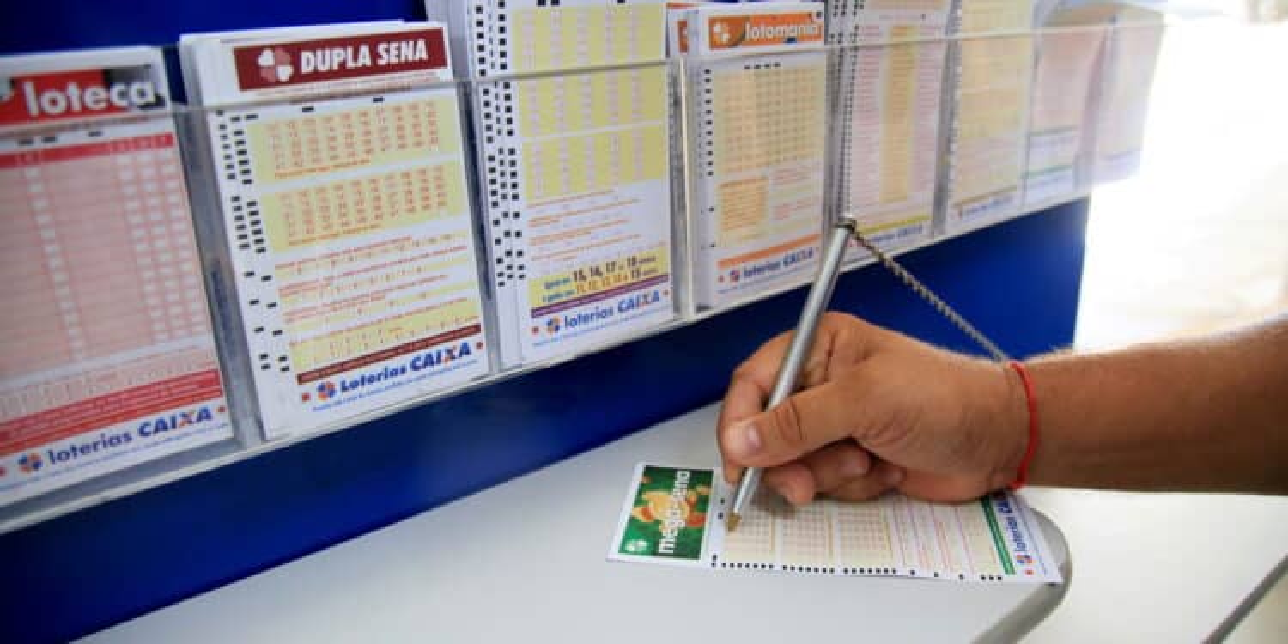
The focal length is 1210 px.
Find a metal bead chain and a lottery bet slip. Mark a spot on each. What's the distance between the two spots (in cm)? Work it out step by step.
Metal bead chain: at (931, 297), depth ≈ 52.1 cm
Lottery bet slip: at (828, 533), depth ≈ 47.7 cm
Offset across the image ≈ 10.6 cm
Depth offset = 52.1 - 47.7 = 4.4 cm
Total distance = √(offset across the image² + depth offset²) = √(10.6² + 4.4²) = 11.5 cm
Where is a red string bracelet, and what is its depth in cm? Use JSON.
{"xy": [1031, 426], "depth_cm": 47.6}
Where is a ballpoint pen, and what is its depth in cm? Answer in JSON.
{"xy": [797, 351], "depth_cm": 48.9}
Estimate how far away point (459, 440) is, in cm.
51.7
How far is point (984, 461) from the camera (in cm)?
47.6
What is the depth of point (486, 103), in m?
0.442
